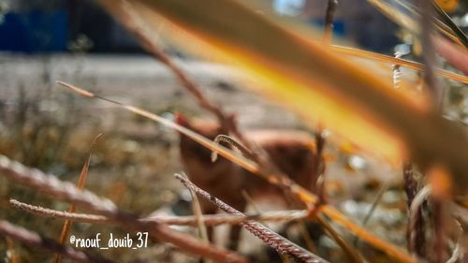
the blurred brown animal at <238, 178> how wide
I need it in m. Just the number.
0.289
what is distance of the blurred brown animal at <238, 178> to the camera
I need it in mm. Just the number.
2030
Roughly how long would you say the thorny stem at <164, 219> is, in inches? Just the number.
5.2
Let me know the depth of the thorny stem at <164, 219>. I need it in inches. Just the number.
17.3
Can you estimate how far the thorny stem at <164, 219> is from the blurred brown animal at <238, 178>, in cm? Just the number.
159.1
